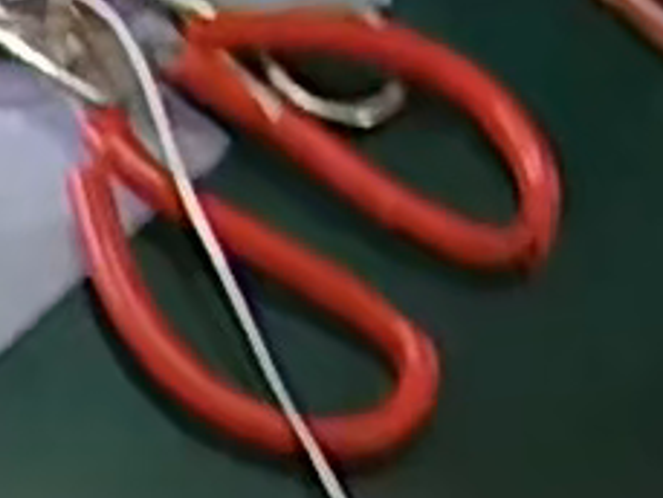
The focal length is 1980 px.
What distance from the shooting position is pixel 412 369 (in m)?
0.387

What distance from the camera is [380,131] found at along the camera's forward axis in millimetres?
431

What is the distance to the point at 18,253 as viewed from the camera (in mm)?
394

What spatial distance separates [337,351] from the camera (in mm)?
391

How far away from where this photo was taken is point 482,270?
0.413m

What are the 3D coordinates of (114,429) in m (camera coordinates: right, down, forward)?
(-0.041, 0.035, 0.376)

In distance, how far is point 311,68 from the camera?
1.412 feet

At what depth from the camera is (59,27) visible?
407 millimetres

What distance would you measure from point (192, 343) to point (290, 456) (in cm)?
3.2

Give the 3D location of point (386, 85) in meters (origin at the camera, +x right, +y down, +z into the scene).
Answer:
(0.011, -0.035, 0.428)

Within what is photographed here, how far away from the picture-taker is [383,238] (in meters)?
0.413

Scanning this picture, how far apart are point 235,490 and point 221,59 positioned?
3.75 inches

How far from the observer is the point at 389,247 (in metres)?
0.414

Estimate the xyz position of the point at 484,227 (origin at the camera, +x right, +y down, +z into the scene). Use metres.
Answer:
(0.031, -0.004, 0.409)
